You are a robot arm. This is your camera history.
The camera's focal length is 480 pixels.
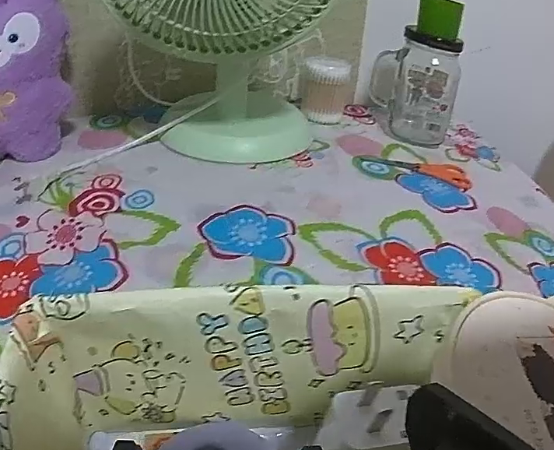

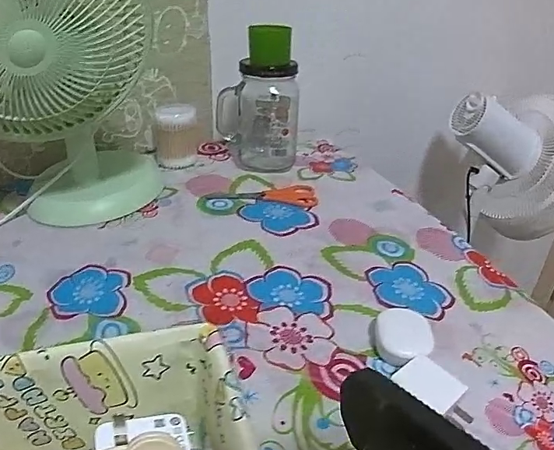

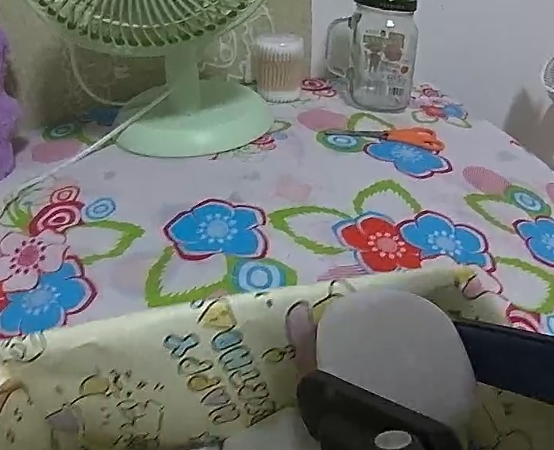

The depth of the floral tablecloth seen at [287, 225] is 36.4 centimetres.
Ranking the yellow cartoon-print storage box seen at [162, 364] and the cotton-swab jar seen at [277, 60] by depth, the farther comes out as the cotton-swab jar.
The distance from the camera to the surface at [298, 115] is 53.2 centimetres.
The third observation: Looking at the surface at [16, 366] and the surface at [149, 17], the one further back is the surface at [149, 17].
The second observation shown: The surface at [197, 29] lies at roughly 62.7 centimetres from the camera.
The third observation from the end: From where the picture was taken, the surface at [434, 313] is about 19.8 centimetres away.
